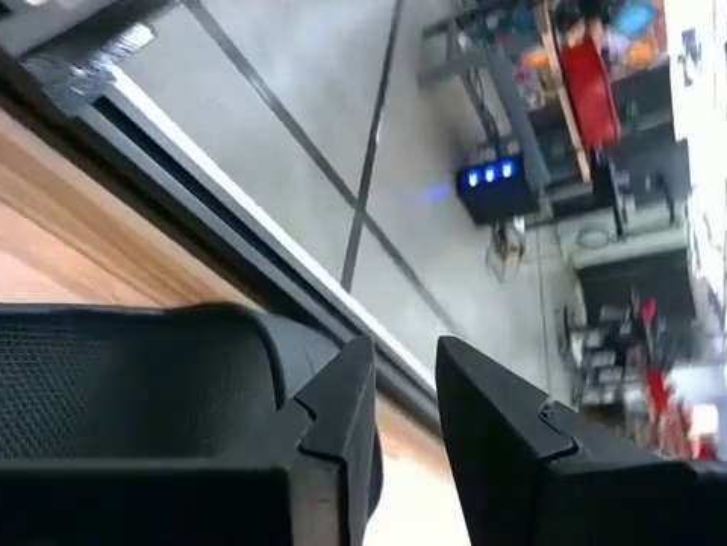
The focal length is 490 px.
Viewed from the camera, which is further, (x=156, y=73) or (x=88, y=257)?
(x=156, y=73)

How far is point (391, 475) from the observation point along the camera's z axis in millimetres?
295

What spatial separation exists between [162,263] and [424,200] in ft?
9.535

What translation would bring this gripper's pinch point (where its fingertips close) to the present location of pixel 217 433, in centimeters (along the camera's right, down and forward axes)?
(-6.5, 3.9, 7.2)

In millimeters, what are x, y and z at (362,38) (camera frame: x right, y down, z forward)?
(-4, -1274, 2672)

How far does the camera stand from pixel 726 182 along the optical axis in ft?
12.582

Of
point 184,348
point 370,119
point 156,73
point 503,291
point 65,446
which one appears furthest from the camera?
point 503,291

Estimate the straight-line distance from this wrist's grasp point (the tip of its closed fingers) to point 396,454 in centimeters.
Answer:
21.7

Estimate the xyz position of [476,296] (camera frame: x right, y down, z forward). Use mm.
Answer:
(811, 169, 3523)

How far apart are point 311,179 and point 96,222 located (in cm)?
184.8

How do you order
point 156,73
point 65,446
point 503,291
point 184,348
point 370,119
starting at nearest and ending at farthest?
point 65,446, point 184,348, point 156,73, point 370,119, point 503,291

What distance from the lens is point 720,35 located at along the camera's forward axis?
3.421m

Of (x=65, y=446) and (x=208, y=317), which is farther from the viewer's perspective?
(x=208, y=317)

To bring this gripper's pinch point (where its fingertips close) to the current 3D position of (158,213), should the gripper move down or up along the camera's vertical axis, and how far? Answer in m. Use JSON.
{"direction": "up", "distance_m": 0.042}

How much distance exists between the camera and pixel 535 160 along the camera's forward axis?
11.709 feet

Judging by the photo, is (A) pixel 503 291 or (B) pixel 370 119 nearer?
(B) pixel 370 119

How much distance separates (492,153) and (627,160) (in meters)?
1.043

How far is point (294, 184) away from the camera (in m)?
1.867

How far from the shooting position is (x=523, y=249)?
4647 mm

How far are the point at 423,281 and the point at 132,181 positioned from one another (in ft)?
8.610

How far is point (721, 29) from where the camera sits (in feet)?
11.174

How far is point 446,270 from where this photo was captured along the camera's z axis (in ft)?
10.190

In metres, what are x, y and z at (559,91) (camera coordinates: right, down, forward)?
(1.213, -1.120, 3.014)

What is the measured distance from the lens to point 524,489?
0.061 meters

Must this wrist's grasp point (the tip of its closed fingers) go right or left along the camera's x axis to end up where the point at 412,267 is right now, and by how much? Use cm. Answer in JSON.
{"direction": "right", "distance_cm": 25.5}

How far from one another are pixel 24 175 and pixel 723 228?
193.84 inches

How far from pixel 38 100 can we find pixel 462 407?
0.446 ft
